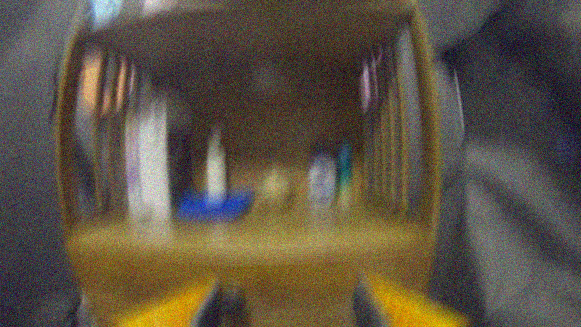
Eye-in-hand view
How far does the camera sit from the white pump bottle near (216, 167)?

roughly 63.9 cm

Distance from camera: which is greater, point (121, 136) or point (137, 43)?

point (121, 136)

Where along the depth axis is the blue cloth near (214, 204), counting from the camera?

roughly 53.2 cm

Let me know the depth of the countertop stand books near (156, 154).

roughly 51.3 cm

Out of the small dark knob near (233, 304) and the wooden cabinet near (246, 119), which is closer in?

the small dark knob

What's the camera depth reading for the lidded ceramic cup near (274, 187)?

roughly 61.0 cm

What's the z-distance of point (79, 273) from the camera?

roughly 30.6 cm

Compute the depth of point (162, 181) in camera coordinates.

roughly 51.5 cm

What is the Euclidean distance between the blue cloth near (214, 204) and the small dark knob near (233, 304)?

roughly 27.5 cm

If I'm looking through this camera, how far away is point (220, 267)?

roughly 32.1 cm

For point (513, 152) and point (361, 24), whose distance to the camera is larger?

point (513, 152)

